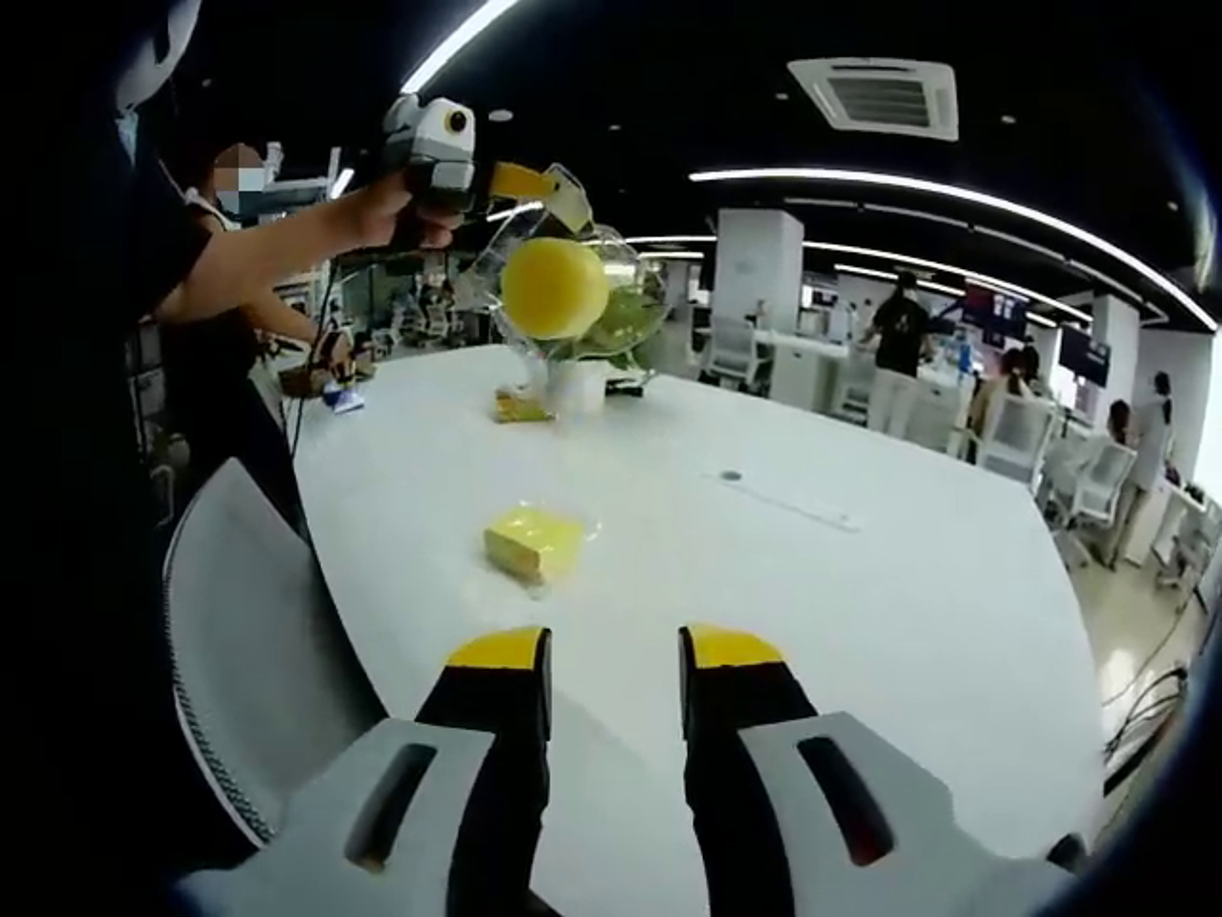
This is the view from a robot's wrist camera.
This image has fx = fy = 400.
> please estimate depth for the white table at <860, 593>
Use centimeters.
around 38.5 centimeters
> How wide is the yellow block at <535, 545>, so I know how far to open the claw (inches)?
around 4.0 inches
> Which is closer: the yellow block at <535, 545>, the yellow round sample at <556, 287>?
the yellow round sample
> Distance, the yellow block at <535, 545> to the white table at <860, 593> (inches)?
around 14.7 inches
